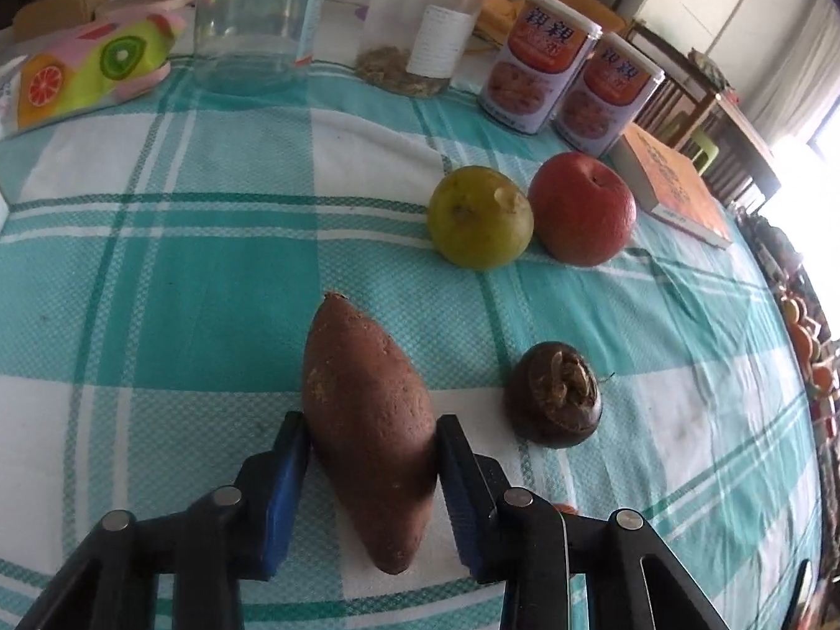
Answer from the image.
After a vertical flip of this frame, where would the dark brown fruit near (552, 391) appear: right or left? Format: JSON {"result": "right"}
If I add a logo on one half, which half keeps it off the red apple, right or left? Format: JSON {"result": "left"}
Nudging the red apple so it sits further from the image's vertical centre line means moving it which way, right or left? Format: JSON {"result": "right"}
Going by the picture, should the dark brown fruit near (552, 391) be shifted left or right to make it less off-centre? Format: JSON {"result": "left"}
Imagine walking toward the camera from a point far beyond both objects along its line of sight. Which would you reach second, the red apple or the sweet potato? Format: JSON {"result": "the sweet potato"}
